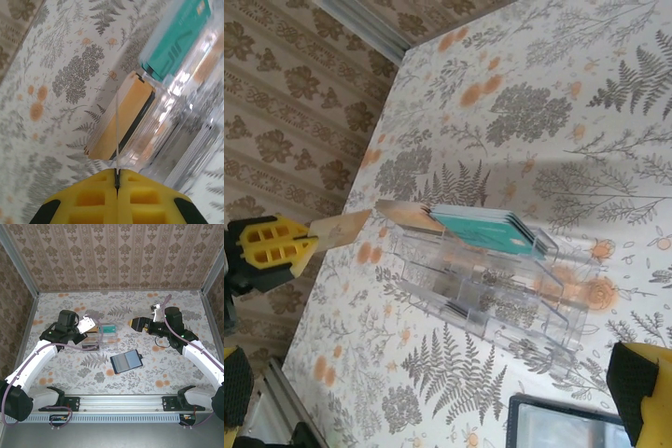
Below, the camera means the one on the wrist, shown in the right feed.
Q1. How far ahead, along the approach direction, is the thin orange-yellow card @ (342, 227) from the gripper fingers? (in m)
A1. 0.248 meters

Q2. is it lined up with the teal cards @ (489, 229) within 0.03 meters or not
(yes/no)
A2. no

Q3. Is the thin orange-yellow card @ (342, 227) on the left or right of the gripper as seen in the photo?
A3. left

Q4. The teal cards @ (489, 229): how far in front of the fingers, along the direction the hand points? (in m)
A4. 0.178 meters

